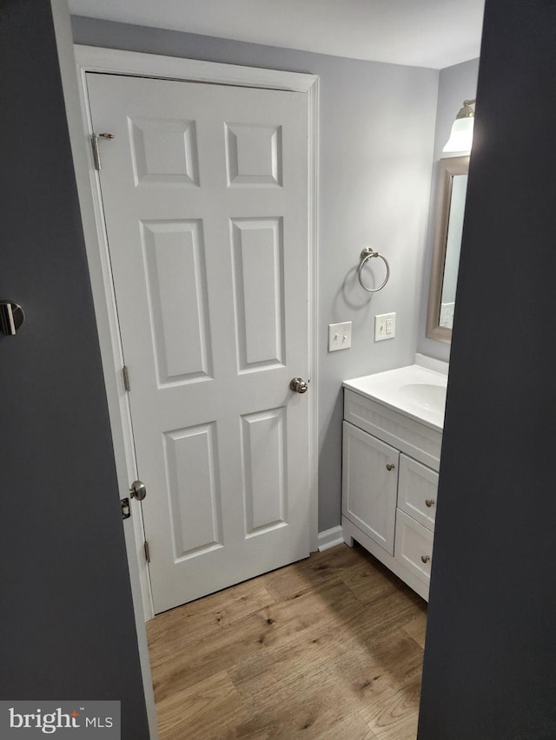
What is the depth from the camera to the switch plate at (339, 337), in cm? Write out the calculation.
Edge pixels: (339, 322), (339, 351)
Actual span across the view ≈ 12.9 cm
Span in the image = 351 - 322 = 29 px
Focal length ≈ 470 px
Distance = focal length · actual span / span in the image = 470 · 12.9 / 29 = 209.1 cm
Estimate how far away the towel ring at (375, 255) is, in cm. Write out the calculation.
Edge pixels: (370, 247), (370, 293)
Actual span across the view ≈ 20.3 cm
Span in the image = 293 - 247 = 46 px
Distance = focal length · actual span / span in the image = 470 · 20.3 / 46 = 207.4 cm
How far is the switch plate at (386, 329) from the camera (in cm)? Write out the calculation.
Edge pixels: (385, 313), (385, 340)
Actual span across the view ≈ 12.9 cm
Span in the image = 340 - 313 = 27 px
Distance = focal length · actual span / span in the image = 470 · 12.9 / 27 = 224.6 cm
